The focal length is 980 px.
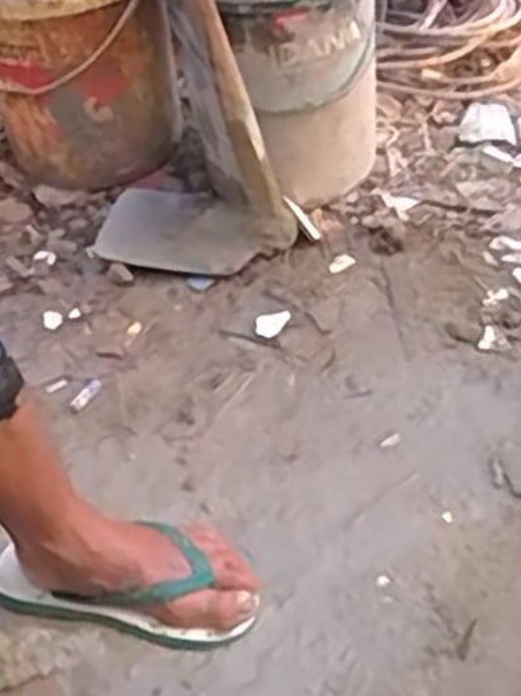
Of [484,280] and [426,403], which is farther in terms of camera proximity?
[484,280]

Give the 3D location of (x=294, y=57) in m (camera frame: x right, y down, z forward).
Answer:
(0.043, -0.368, 1.218)

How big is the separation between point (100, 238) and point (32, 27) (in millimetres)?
294

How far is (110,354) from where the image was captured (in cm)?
128.1

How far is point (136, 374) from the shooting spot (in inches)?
48.84

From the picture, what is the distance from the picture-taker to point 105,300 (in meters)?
1.345

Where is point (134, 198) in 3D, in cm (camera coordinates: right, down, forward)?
(-18.0, -21.8, 143.7)

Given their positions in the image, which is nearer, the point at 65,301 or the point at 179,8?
the point at 179,8

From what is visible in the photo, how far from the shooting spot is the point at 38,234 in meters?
1.438

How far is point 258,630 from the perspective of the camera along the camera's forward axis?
38.42 inches

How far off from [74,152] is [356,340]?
51.5cm

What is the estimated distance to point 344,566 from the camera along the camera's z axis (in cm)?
102.4

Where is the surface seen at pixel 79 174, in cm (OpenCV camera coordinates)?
(-26.3, -25.8, 146.6)

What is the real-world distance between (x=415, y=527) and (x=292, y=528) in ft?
0.429

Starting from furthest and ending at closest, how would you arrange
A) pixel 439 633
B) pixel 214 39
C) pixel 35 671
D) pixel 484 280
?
pixel 484 280, pixel 214 39, pixel 439 633, pixel 35 671

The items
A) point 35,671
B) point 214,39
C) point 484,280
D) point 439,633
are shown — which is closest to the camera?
point 35,671

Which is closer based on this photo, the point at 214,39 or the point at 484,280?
the point at 214,39

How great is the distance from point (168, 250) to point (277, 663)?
613mm

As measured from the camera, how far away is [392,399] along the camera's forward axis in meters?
1.182

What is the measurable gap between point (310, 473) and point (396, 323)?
25.3 centimetres

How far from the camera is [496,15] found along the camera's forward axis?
1.567 m

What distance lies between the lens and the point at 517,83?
1580 mm

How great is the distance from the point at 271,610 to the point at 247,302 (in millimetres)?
447
